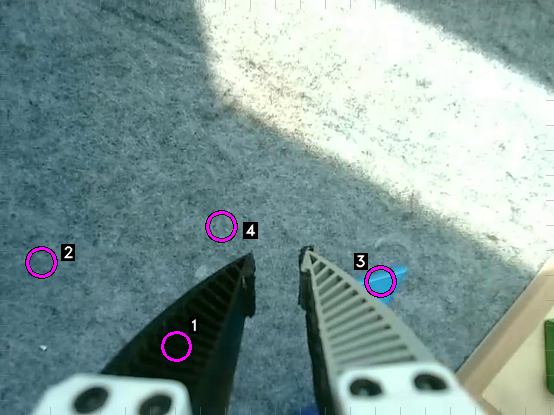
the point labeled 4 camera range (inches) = 6.9
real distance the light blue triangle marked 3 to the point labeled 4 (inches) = 2.9
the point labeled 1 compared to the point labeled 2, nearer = point labeled 1
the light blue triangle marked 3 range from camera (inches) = 6.8
